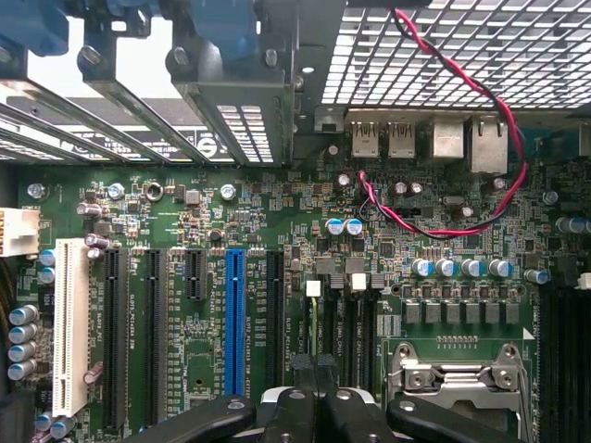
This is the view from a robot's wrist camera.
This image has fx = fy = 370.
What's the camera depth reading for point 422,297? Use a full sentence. The depth of point 422,297 is 19.2 cm.
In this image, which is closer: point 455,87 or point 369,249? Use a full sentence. Between point 455,87 and point 369,249, the one closer to the camera is point 455,87.
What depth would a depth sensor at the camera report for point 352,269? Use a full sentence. In this image, the depth of point 352,269 is roughly 18.8 cm.
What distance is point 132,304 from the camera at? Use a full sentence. The image puts point 132,304 at a depth of 19.0 cm.
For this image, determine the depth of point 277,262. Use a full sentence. Point 277,262 appears at a camera distance of 18.4 cm.
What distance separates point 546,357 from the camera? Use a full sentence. Point 546,357 lies at roughly 19.0 cm from the camera.
